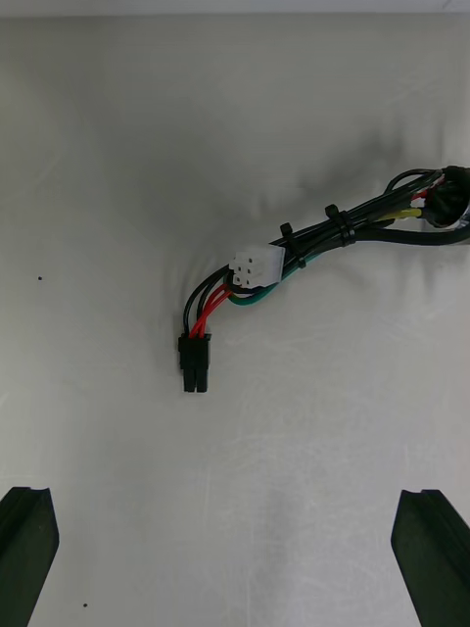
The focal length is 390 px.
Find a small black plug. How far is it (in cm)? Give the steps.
Location: (195, 360)
Opposite edges: (194, 338), (194, 391)
Span in the image = 391 - 338 = 53 px
Physical span ≈ 2.5 cm
Depth = focal length × physical span / span in the image = 390 × 2.5 / 53 = 18.4 cm
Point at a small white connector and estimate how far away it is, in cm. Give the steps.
Location: (254, 266)
Opposite edges: (255, 247), (260, 286)
Span in the image = √((260 - 255)² + (286 - 247)²) = 39 px
Physical span ≈ 1.5 cm
Depth = focal length × physical span / span in the image = 390 × 1.5 / 39 = 15.0 cm
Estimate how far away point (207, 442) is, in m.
0.19
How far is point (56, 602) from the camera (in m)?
0.19
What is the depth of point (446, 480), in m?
0.20
